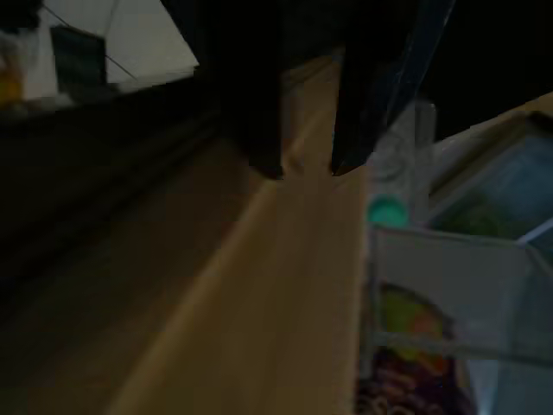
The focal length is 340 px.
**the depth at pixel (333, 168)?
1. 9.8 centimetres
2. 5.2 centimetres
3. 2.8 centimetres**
1

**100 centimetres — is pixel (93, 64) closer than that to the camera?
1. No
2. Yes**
2

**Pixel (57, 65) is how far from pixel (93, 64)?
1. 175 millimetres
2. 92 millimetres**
2

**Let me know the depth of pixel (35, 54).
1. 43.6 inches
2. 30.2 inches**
2

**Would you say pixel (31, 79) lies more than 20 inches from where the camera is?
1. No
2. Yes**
2

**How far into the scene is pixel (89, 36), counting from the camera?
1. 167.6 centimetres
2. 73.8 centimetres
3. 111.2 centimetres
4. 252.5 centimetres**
2

